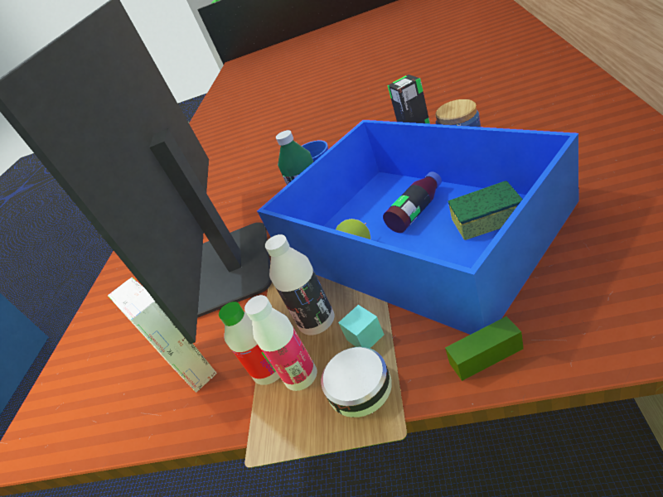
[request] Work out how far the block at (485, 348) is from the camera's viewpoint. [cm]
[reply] Maybe 54.6 cm.
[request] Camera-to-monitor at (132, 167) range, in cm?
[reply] 62.2 cm, roughly.
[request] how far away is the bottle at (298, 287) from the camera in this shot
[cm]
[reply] 63.6 cm, roughly.
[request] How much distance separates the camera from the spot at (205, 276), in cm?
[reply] Roughly 88.7 cm.
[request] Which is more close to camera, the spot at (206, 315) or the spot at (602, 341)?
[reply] It's the spot at (602, 341).
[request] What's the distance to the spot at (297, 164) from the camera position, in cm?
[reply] I'd say 86.1 cm.
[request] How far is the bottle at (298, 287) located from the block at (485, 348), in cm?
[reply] Straight line: 25.1 cm.
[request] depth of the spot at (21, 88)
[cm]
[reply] Maybe 44.1 cm.
